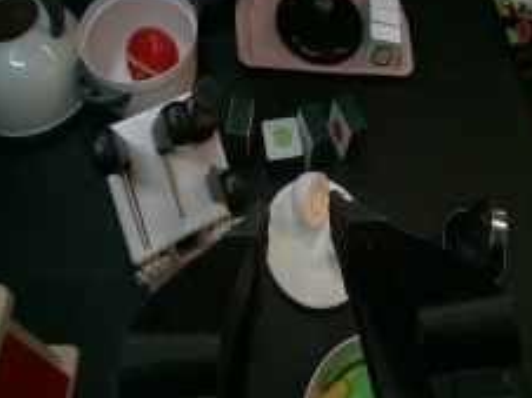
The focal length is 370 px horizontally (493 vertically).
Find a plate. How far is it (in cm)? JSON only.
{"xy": [309, 257], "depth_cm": 34.0}
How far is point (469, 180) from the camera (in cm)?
40.7
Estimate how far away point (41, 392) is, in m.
0.228
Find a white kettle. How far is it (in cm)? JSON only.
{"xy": [20, 45], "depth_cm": 35.1}
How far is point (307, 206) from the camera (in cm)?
33.3
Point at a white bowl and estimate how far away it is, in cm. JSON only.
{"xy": [104, 31], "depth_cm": 40.9}
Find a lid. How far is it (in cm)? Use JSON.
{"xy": [318, 22], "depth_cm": 47.7}
